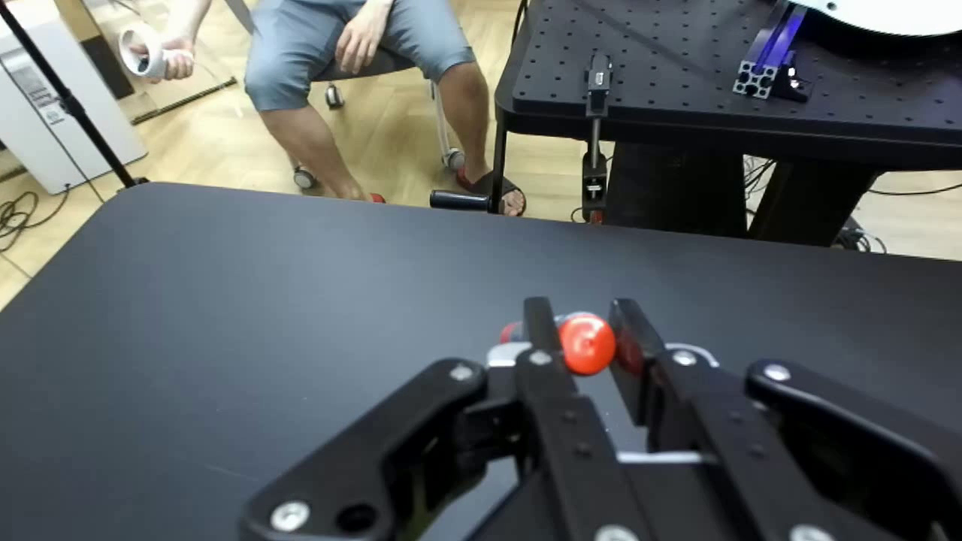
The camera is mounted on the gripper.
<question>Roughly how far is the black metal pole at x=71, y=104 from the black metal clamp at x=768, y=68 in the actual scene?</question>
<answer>119.0cm.</answer>
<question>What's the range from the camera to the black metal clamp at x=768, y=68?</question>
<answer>47.6cm.</answer>
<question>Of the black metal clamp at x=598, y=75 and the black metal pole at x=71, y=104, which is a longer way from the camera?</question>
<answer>The black metal pole.</answer>
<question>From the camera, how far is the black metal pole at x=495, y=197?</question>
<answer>68.7cm.</answer>
